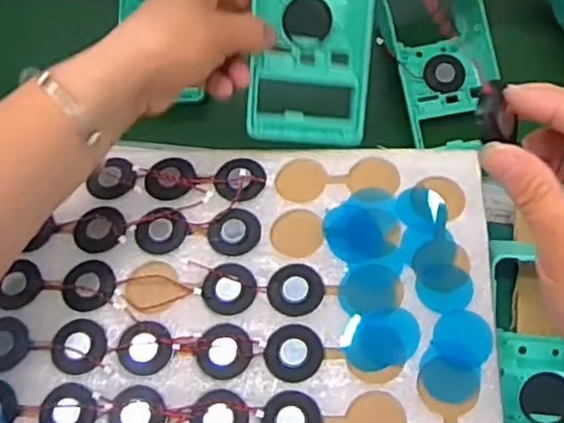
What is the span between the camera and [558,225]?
0.839 feet

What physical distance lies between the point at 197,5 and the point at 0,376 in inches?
9.83

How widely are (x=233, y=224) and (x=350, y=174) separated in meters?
0.09

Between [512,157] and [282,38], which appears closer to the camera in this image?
[512,157]

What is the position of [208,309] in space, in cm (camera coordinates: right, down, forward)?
(-4.4, 6.1, 38.6)

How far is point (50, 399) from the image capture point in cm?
37.4

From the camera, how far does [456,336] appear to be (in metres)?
0.36

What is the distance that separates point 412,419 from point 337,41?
10.05 inches

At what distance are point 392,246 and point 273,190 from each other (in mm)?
89

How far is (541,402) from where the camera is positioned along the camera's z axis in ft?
1.30

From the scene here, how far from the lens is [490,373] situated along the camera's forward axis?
353mm

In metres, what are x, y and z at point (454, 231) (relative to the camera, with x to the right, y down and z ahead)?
(0.111, 0.013, 0.395)

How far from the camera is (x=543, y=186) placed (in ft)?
0.87

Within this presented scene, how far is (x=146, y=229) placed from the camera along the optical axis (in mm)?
418

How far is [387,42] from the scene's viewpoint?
1.723 feet

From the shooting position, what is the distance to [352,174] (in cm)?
42.4

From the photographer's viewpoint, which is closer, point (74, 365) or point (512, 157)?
point (512, 157)

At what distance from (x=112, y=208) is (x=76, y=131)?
0.09 m

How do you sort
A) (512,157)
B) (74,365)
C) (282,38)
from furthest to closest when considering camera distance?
(282,38)
(74,365)
(512,157)

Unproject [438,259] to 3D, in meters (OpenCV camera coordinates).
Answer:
(0.098, 0.031, 0.387)

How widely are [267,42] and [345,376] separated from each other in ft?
0.70

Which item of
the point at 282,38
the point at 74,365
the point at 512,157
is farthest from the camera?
the point at 282,38
